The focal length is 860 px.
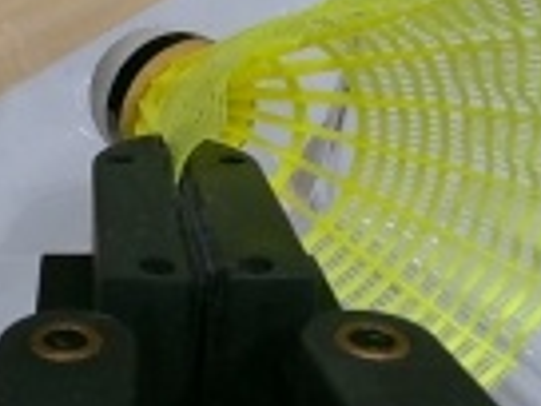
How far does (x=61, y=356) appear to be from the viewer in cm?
7.2

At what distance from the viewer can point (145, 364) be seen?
85 mm

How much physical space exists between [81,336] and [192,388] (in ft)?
0.06

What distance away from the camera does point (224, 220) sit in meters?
0.10

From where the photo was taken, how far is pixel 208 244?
9.4 centimetres

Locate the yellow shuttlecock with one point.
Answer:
[403, 161]

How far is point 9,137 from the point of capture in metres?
0.27

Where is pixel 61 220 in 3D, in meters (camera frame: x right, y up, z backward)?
(-0.064, -0.005, -0.256)

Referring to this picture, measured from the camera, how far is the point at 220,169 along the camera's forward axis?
122 millimetres

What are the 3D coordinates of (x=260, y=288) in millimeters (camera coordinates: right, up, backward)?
(-1, -8, -85)

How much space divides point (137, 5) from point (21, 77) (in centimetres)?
6.9

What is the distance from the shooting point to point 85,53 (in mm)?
292

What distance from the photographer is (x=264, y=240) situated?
93 millimetres
